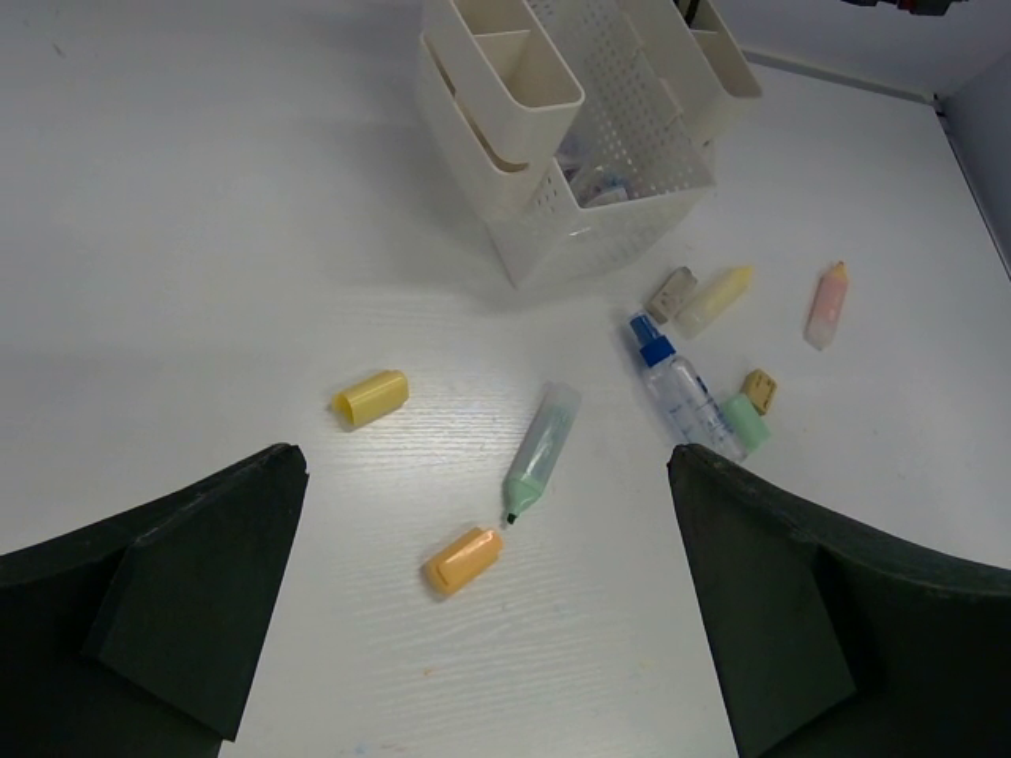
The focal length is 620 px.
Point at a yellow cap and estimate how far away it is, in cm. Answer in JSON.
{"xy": [373, 398], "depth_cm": 36.3}
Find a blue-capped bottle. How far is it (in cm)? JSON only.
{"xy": [686, 403], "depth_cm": 44.4}
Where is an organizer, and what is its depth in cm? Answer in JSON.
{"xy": [665, 86], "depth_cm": 42.0}
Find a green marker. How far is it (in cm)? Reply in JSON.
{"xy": [542, 446], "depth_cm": 39.9}
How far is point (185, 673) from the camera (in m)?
0.097
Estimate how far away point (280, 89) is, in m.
0.435
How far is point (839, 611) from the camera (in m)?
0.075
